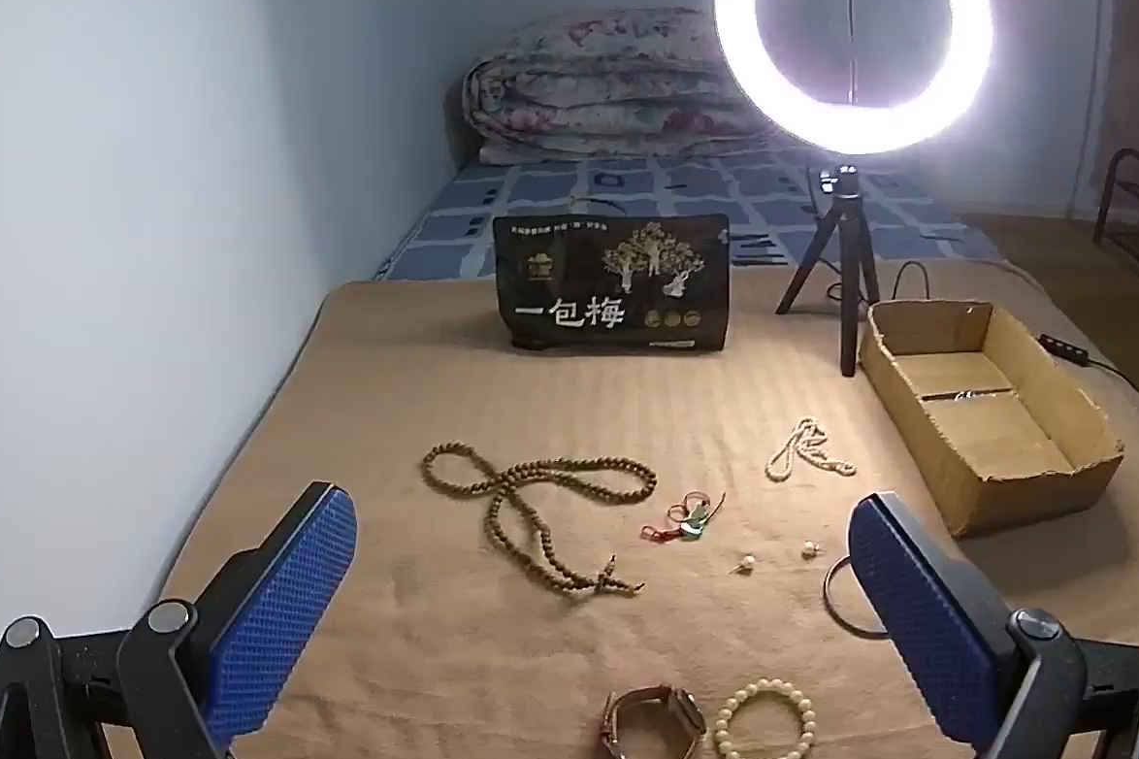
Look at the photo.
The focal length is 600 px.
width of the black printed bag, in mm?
133 mm
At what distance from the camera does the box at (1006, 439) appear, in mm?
448 mm
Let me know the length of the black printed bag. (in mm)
237 mm
